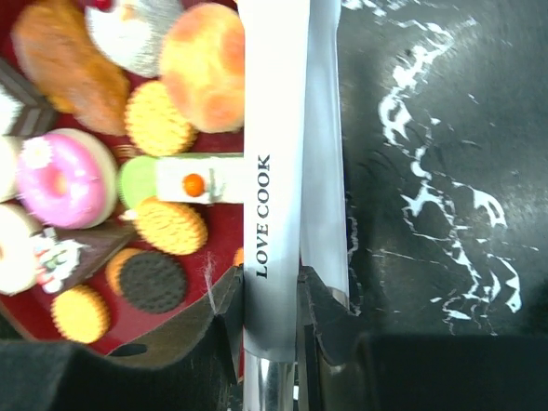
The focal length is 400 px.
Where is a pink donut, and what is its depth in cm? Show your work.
Location: (67, 165)
Edge pixels: (66, 129), (66, 228)
Apparent size = 228 - 129 = 99 px
Physical size ≈ 6.6 cm
Depth = focal length · physical size / apparent size = 400 · 6.6 / 99 = 26.7 cm
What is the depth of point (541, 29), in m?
0.20
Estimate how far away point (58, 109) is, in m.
0.28
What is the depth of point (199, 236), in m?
0.26
